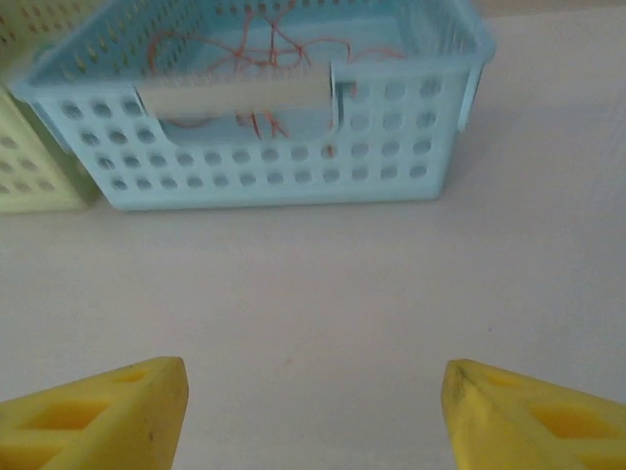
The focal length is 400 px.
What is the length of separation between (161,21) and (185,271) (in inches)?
8.81

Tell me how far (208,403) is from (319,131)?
12.5 centimetres

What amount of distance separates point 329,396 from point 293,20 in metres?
0.37

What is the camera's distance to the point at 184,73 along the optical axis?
34.4 centimetres

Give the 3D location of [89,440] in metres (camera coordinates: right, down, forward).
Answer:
(-0.034, 0.031, 0.059)

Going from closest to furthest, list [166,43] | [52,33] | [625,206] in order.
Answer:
[625,206] < [166,43] < [52,33]

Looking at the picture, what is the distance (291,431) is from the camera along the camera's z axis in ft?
0.48

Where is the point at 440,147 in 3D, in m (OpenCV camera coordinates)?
(0.060, -0.041, 0.186)

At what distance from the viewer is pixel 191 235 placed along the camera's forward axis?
0.717 feet

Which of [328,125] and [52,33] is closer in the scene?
[328,125]

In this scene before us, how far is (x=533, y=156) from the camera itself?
0.23m

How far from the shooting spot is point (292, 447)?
0.14m

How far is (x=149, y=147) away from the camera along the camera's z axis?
0.630 ft

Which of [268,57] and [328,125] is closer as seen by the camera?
[328,125]

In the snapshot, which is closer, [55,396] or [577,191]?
[55,396]

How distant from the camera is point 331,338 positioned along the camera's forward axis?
6.63 inches

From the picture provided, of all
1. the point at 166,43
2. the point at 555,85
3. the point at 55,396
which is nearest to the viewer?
the point at 55,396

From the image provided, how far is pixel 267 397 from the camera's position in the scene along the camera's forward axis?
0.15m

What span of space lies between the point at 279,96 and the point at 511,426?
138mm

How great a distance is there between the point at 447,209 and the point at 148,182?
16.1cm

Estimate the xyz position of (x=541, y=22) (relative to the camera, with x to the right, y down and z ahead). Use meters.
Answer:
(0.204, -0.190, 0.353)

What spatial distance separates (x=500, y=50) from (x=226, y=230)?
0.899 feet

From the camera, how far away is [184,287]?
0.19 meters
